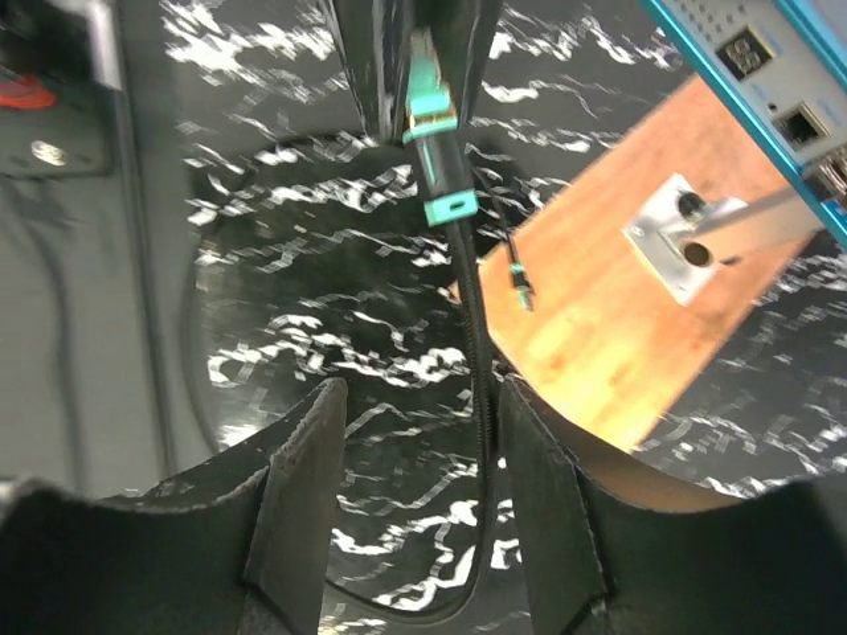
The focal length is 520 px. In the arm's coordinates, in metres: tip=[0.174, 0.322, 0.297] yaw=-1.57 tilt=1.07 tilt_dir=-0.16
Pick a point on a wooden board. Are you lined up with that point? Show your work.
Wooden board: at (606, 347)
Spot straight below the gripper: (327, 406)
Error right in the image ≈ 0.253 m
Error up in the image ≈ 0.054 m
Image right, in the arm's axes = (cos(yaw), sin(yaw)) = (cos(-1.57), sin(-1.57)) = (0.001, -1.000)
Image up, in the arm's axes = (-sin(yaw), cos(yaw)) = (1.000, 0.001)
Move = error right × image right + error up × image up = 0.253 × (0.001, -1.000) + 0.054 × (1.000, 0.001) = (0.054, -0.253) m
Goal = tip + move = (0.174, 0.322) + (0.054, -0.253) = (0.228, 0.069) m
Distance to move = √(0.054² + (-0.253)²) = 0.259 m
Lined up (within 0.02 m)? 0.259 ≥ 0.02, so no
